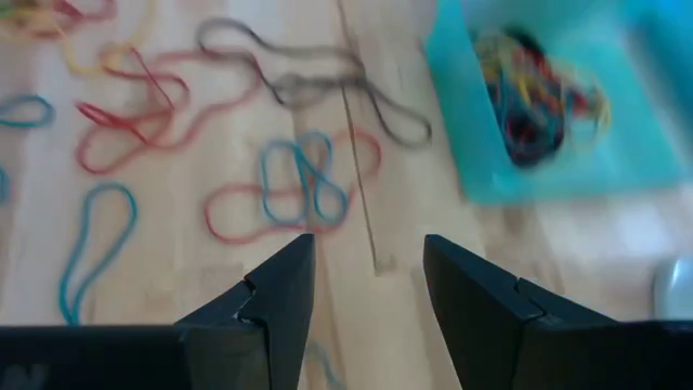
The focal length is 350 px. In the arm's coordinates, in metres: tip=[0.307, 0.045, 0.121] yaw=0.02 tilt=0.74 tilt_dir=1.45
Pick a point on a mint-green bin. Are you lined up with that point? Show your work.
Mint-green bin: pixel (636, 160)
Spot straight below the gripper: (334, 295)
Error right in the image ≈ 0.285 m
Error up in the image ≈ 0.125 m
Image right, in the arm's axes = (cos(yaw), sin(yaw)) = (cos(0.02), sin(0.02)) = (1.000, 0.020)
Image up, in the arm's axes = (-sin(yaw), cos(yaw)) = (-0.020, 1.000)
Move = error right * image right + error up * image up = 0.285 * (1.000, 0.020) + 0.125 * (-0.020, 1.000) = (0.282, 0.131) m
New position = tip + move = (0.307, 0.045) + (0.282, 0.131) = (0.589, 0.176) m
Distance to move = sqrt(0.282^2 + 0.131^2) = 0.311 m
Lined up (within 0.02 m)? 0.311 >= 0.02, so no
